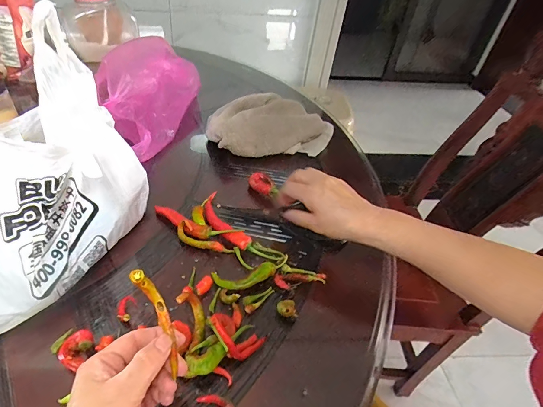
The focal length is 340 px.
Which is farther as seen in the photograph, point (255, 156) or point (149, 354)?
point (255, 156)

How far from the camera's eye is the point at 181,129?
0.649 meters

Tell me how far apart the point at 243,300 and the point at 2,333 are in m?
0.260

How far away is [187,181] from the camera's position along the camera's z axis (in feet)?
1.819

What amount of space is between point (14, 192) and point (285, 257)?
31.2 centimetres

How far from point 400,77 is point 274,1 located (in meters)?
1.463

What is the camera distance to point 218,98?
3.207ft

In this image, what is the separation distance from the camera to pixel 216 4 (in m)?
1.255

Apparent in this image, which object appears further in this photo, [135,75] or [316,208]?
[135,75]

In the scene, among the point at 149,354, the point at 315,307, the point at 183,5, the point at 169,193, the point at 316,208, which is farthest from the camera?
the point at 183,5

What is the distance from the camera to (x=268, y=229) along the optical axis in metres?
0.492

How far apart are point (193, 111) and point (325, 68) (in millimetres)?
844

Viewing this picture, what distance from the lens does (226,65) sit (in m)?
0.914

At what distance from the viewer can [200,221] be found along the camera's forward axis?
1.518ft

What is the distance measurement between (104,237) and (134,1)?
1171 mm

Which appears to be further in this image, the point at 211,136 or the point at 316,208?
the point at 211,136

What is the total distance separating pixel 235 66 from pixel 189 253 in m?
0.633

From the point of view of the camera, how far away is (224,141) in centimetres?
57.2

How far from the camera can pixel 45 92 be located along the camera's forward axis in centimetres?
33.7

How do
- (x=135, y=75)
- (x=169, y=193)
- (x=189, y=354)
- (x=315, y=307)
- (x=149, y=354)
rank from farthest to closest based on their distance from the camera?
(x=135, y=75) → (x=169, y=193) → (x=315, y=307) → (x=189, y=354) → (x=149, y=354)

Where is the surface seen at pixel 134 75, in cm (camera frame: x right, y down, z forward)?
(-25.5, -23.6, 59.0)

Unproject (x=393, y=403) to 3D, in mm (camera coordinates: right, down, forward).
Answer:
(366, 618, 1099)

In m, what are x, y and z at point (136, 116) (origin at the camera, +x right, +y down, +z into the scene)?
(-0.261, -0.166, 0.614)
